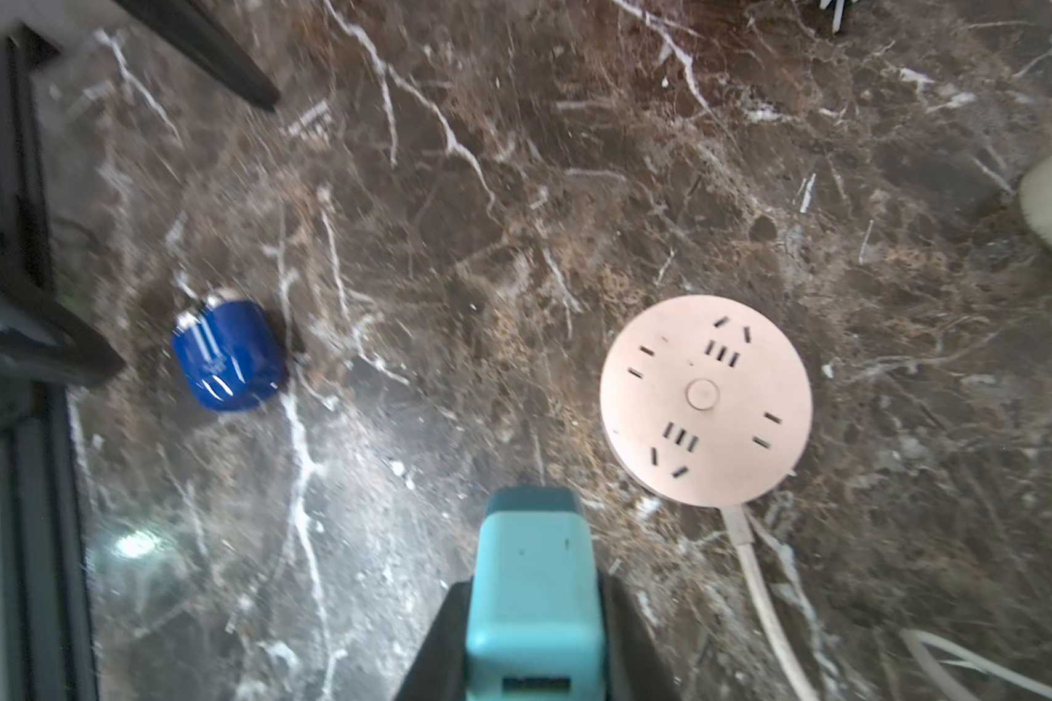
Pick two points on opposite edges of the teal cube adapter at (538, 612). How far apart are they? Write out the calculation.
Physical size ≈ 2.4 cm
Opposite edges: (468, 612), (602, 612)
Apparent size = 602 − 468 = 134 px
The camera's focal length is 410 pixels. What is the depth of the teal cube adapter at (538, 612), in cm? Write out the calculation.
Depth = focal length × physical size / apparent size = 410 × 2.4 / 134 = 7.3 cm
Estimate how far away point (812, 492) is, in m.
0.215
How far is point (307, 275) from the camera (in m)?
0.296
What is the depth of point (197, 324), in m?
0.259
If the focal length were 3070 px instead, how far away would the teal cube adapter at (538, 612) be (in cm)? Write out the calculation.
Depth = focal length × physical size / apparent size = 3070 × 2.4 / 134 = 55.0 cm
